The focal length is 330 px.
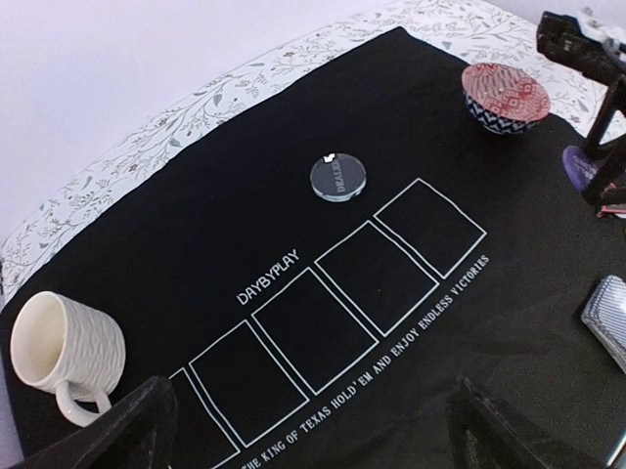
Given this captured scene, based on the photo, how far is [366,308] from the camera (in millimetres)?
285

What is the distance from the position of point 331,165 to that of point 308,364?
0.21 meters

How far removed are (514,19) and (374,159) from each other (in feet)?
1.81

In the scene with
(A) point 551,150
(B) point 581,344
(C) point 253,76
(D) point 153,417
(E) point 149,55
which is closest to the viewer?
(D) point 153,417

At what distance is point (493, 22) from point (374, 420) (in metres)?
0.71

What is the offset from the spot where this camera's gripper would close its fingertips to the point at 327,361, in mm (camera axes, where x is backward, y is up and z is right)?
(-173, -59, 14)

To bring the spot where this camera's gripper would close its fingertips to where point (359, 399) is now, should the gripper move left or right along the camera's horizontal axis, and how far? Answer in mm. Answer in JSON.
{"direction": "right", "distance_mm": 40}

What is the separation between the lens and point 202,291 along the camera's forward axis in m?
0.32

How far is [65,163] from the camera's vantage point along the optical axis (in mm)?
422

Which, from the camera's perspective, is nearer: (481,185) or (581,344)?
(581,344)

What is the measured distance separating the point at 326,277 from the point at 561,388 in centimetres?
24.8

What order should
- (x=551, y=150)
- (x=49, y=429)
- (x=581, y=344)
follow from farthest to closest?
(x=551, y=150), (x=49, y=429), (x=581, y=344)

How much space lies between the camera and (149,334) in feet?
0.98

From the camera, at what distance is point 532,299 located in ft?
0.86

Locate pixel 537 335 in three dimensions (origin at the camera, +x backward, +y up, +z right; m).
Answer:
(-0.244, -0.096, 0.207)

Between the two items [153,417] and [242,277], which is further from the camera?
[242,277]

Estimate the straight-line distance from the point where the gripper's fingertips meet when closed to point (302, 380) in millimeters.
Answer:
184

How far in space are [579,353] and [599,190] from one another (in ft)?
0.53

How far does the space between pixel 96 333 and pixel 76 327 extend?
0.085ft

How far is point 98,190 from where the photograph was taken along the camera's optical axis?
418mm

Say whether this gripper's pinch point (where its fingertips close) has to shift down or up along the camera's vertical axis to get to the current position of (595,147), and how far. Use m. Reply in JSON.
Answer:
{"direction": "up", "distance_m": 0.118}

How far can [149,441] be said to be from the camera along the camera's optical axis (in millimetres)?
77

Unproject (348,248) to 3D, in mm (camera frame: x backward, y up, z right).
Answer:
(-316, -18, 37)

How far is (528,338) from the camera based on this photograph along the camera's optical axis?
0.24m

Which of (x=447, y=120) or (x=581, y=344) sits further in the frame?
(x=447, y=120)

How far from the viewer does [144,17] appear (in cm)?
36.0

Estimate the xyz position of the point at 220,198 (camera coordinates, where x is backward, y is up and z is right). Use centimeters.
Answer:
(-36.9, 3.5, -10.1)
